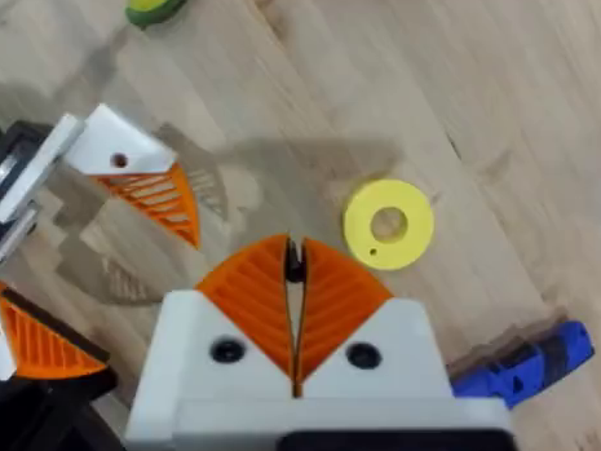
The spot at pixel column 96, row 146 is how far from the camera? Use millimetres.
Around 268 mm.
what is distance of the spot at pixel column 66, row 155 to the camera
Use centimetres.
Around 26.7 cm.
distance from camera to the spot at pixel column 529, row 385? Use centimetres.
Depth: 48.9 cm.
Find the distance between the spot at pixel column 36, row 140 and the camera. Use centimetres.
About 25.9 cm.
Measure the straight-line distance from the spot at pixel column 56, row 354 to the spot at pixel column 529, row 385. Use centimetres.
About 43.9 cm.
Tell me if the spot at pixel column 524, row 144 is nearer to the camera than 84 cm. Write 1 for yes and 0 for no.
1
